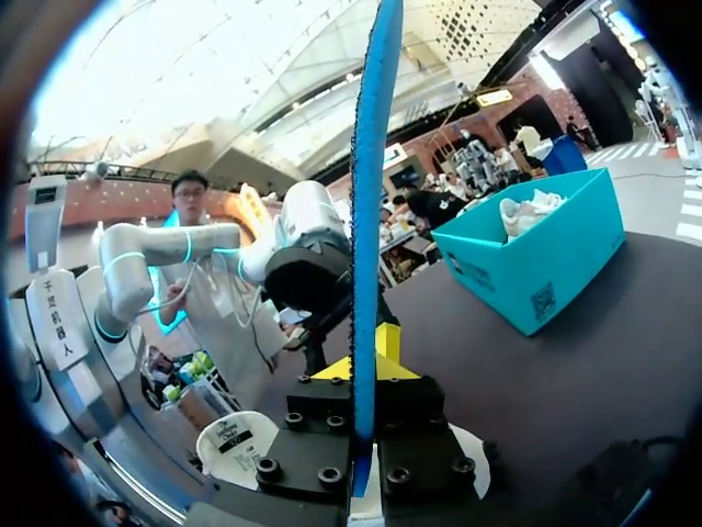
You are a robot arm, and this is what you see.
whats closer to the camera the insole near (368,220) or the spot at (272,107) The insole near (368,220), by the look of it.
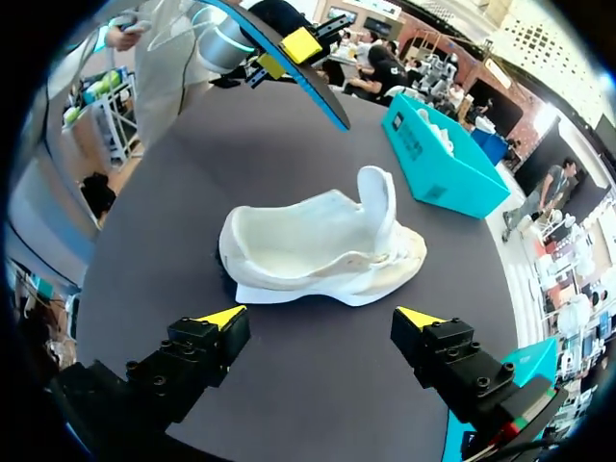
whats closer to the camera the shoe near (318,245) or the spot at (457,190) The shoe near (318,245), by the look of it.
